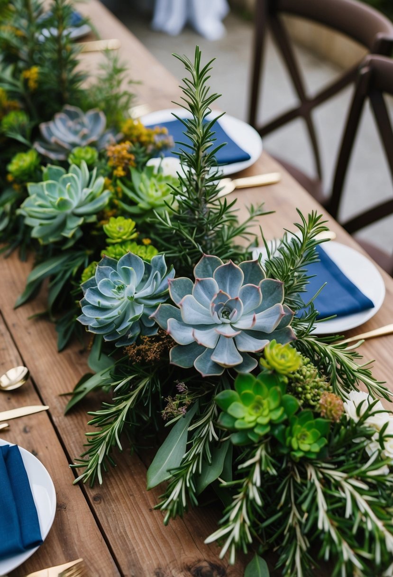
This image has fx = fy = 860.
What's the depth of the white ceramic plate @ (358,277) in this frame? Its depth is about 135.1 centimetres.
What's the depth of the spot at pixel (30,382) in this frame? Its depth is about 125.1 centimetres.
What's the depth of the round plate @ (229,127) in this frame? Its depth is about 164.7 centimetres.
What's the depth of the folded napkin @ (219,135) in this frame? Its depth is about 159.9 centimetres.
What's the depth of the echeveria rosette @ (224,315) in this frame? Its depth is about 110.4 centimetres.
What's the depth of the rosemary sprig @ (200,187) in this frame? Its depth is about 118.4 centimetres.
